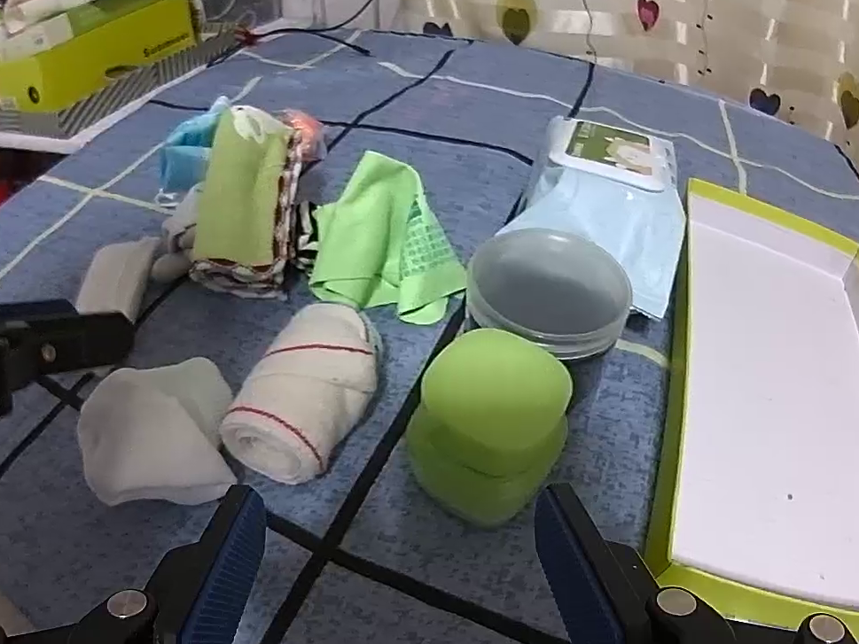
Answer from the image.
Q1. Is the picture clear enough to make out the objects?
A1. Yes, it is evenly lit and the main objects are easy to make out, though it looks a little soft.

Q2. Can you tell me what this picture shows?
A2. Dark gripper fingers reach over a blue fabric surface with crossing lines, where cloths, a rolled cream fabric, a pack of wipes, round containers and a shallow white-and-green tray are laid out.

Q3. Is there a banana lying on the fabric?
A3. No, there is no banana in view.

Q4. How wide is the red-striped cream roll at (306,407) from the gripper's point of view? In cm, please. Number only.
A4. 4.7

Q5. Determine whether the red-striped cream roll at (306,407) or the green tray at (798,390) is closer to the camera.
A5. red-striped cream roll

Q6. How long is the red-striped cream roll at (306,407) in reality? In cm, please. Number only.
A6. 8.0

